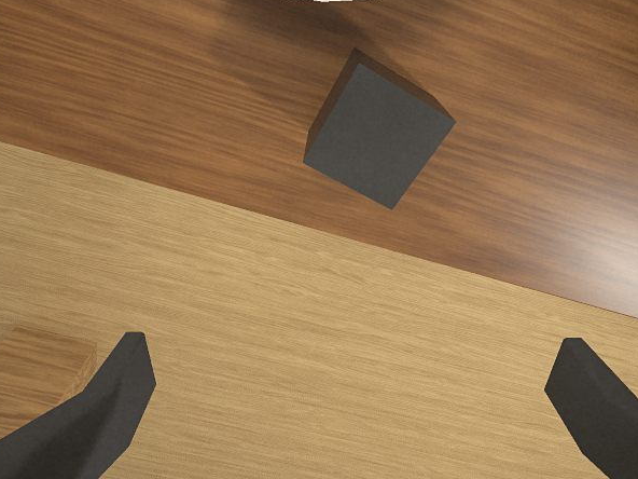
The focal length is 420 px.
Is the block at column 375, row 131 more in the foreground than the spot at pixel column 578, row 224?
Yep
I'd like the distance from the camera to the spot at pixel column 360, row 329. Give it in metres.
The depth is 1.39 metres.
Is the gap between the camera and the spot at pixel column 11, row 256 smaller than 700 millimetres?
Nope
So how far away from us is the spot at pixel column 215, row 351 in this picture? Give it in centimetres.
Estimated at 147 centimetres.
